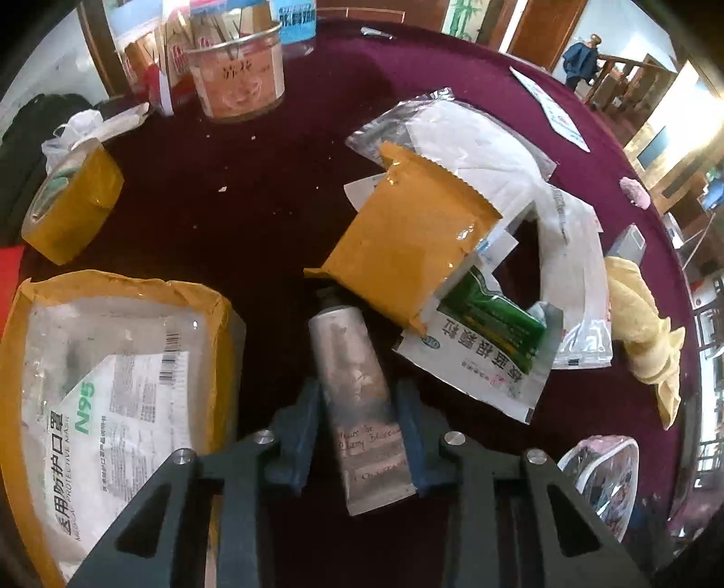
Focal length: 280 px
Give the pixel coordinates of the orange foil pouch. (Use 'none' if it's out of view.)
(x=407, y=253)
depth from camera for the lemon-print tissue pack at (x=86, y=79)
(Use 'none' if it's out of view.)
none
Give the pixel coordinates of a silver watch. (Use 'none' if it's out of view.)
none
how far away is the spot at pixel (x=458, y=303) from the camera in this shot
Close to 0.132 m.
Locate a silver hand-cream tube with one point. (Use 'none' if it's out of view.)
(x=358, y=398)
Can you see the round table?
Yes.
